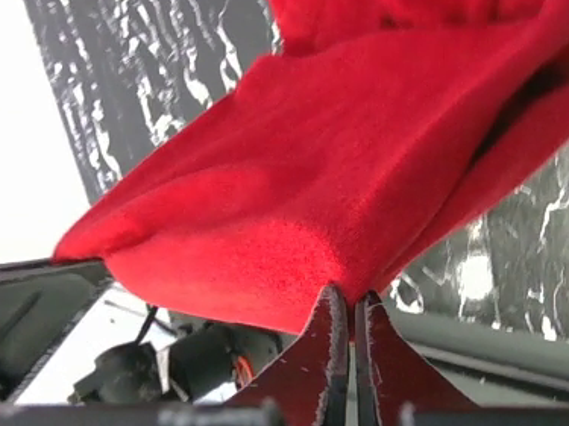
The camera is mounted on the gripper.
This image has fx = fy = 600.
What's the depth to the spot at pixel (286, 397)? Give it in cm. 8.2 centimeters
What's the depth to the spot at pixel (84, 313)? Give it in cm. 31.0 centimeters
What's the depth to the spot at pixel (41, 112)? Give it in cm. 79.8 centimeters
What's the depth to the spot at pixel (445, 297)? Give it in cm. 38.3 centimeters
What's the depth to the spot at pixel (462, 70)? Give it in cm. 25.4 centimeters
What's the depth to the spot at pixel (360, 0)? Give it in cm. 34.3 centimeters
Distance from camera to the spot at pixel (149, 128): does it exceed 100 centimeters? no
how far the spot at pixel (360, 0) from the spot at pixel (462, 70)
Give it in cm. 11.3 centimeters
